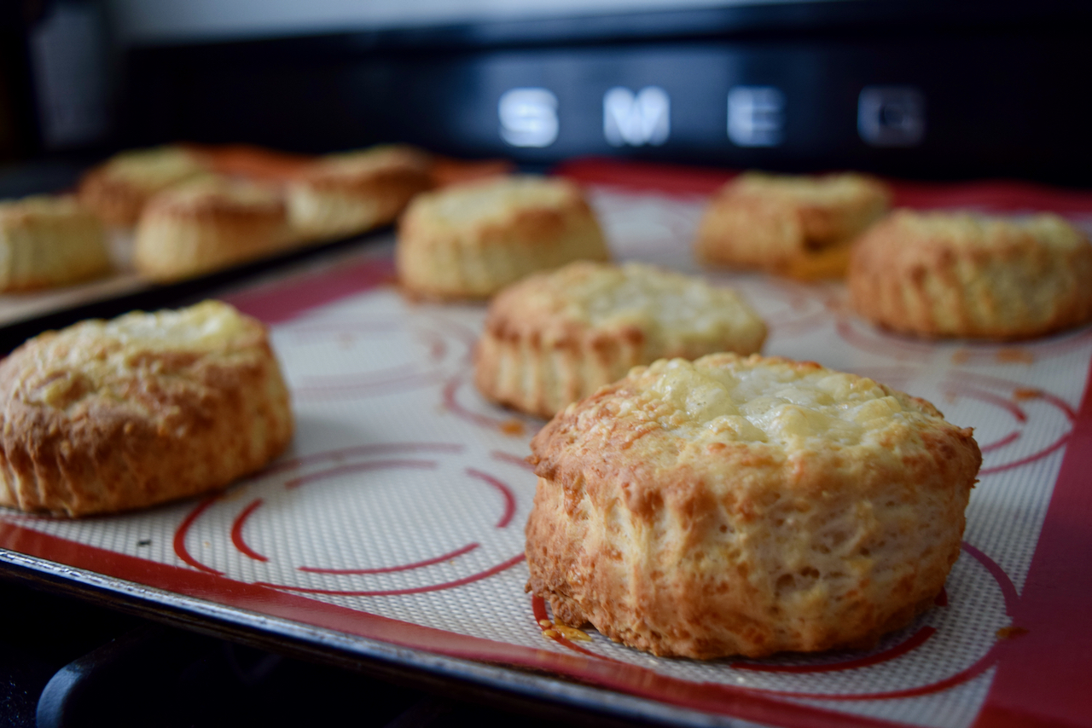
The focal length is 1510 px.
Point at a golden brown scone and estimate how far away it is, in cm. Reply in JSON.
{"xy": [746, 508], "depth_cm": 22.3}
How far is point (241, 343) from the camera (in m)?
0.310
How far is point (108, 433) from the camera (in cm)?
28.3
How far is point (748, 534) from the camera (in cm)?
22.4
